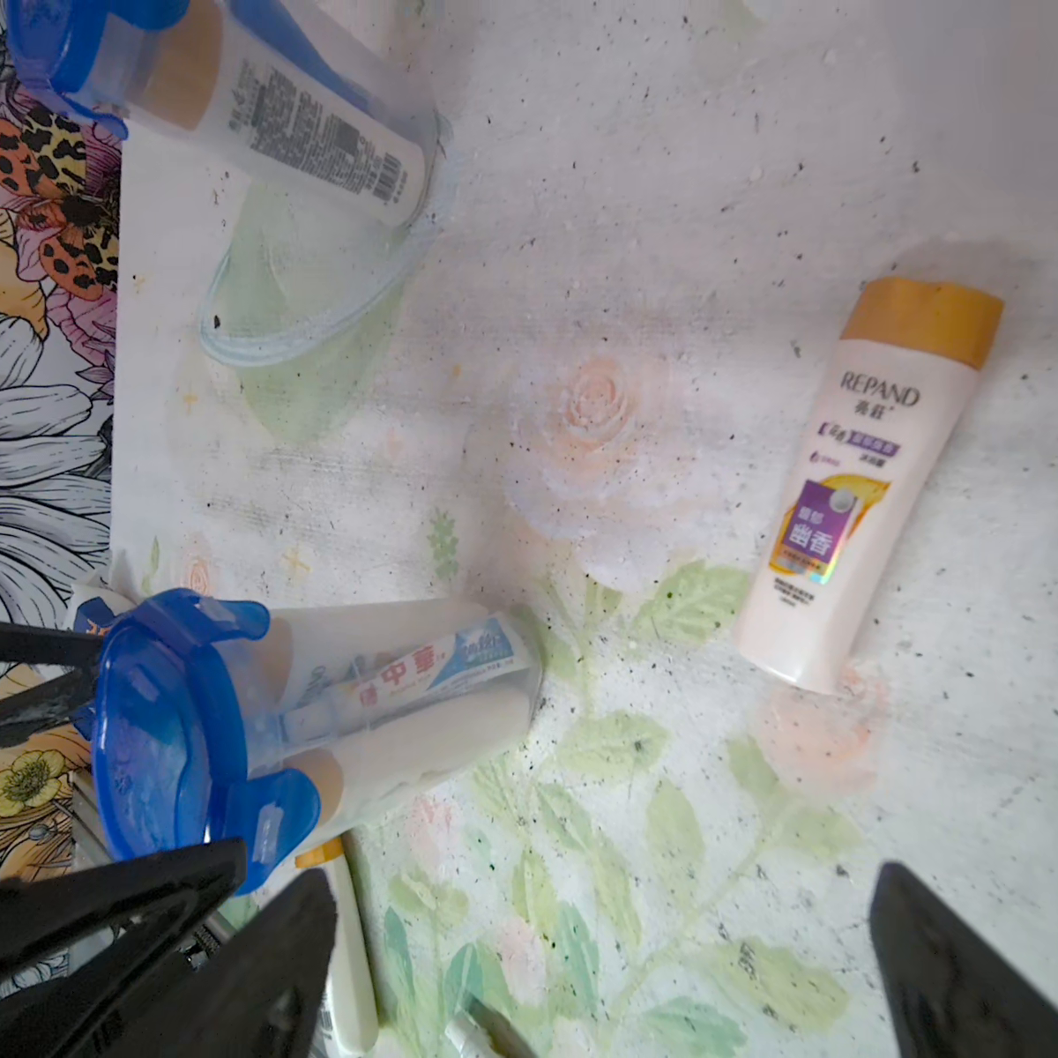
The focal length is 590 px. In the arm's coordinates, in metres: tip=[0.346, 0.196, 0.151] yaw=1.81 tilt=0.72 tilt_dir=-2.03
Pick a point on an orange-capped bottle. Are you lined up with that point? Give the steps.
Orange-capped bottle: pixel (868, 487)
Going straight down, the gripper lands at: (821, 697)
Gap right in the image ≈ 0.019 m
Gap up in the image ≈ 0.068 m
Image right, in the arm's axes = (cos(yaw), sin(yaw)) = (cos(1.81), sin(1.81)) = (-0.237, 0.972)
Image up, in the arm's axes = (-sin(yaw), cos(yaw)) = (-0.972, -0.237)
Move = gap right × image right + gap up × image up = 0.019 × (-0.237, 0.972) + 0.068 × (-0.972, -0.237) = (-0.071, 0.002) m
Goal = tip + move = (0.346, 0.196) + (-0.071, 0.002) = (0.275, 0.198) m
Distance to move = √((-0.071)² + 0.002²) = 0.071 m
Lined up (within 0.02 m)? 0.071 ≥ 0.02, so no
